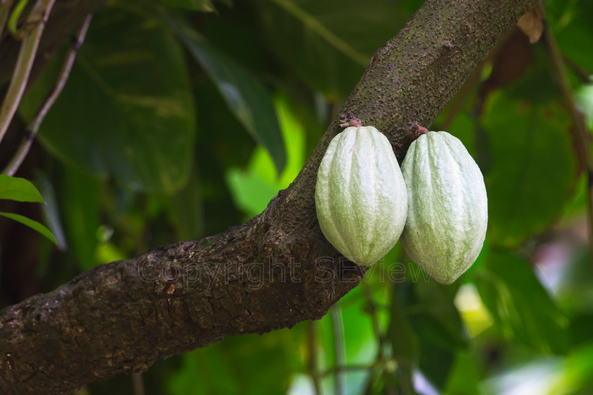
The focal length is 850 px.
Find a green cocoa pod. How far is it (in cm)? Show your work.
Pixel: (442, 207)
Edges: (438, 132), (448, 283)
Apparent span = √((448 − 438)² + (283 − 132)²) = 151 px
Actual span ≈ 13.8 cm
Depth = focal length × actual span / apparent span = 850 × 13.8 / 151 = 77.7 cm
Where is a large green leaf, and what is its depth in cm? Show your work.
Pixel: (124, 105)
Edges: (111, 8), (134, 188)
Apparent span = √((134 − 111)² + (188 − 8)²) = 181 px
Actual span ≈ 26.5 cm
Depth = focal length × actual span / apparent span = 850 × 26.5 / 181 = 124.4 cm
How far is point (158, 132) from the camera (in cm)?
123.4
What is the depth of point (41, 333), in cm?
85.5
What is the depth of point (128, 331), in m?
0.837
